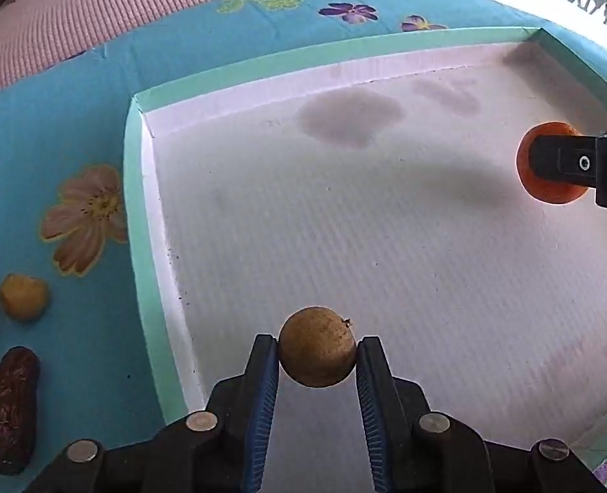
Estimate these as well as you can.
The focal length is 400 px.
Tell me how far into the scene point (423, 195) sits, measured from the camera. around 7.2 in
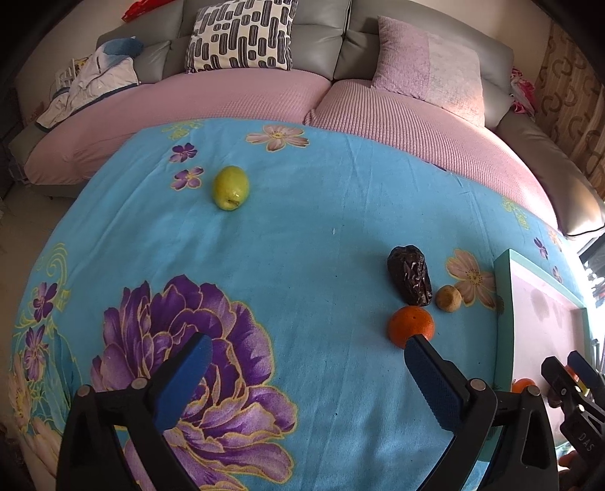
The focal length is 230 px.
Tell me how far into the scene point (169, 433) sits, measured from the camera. around 4.4 in
